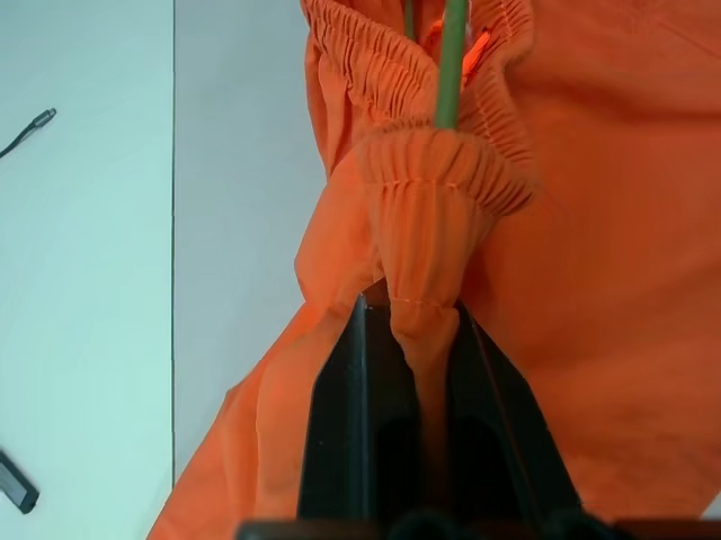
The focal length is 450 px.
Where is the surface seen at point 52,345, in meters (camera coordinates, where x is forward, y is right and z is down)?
(0.369, -0.257, 0.062)

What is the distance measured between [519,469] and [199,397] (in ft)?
0.880

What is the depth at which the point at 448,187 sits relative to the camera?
0.213ft

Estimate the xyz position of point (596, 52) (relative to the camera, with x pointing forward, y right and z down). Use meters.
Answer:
(0.196, 0.106, -0.099)

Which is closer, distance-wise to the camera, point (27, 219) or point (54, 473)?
point (54, 473)

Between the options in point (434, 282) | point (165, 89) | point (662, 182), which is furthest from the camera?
point (165, 89)

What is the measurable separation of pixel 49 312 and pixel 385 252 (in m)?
0.418

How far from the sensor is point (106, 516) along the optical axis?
0.297 meters

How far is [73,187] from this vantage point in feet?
1.361

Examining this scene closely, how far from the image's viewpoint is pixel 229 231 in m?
0.319

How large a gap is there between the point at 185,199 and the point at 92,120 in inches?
6.92

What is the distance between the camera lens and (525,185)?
6.9 cm

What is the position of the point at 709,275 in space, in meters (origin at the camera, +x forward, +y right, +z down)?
(0.173, 0.139, 0.001)

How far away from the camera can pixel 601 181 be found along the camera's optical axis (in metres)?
0.190

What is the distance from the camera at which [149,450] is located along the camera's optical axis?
0.298m

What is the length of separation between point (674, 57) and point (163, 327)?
337 millimetres

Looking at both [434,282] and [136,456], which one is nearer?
[434,282]

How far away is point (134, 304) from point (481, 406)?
0.336m

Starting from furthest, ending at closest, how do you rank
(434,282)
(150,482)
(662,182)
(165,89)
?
1. (165,89)
2. (150,482)
3. (662,182)
4. (434,282)

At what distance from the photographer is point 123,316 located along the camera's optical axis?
1.121 ft

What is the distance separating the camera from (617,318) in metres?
0.175
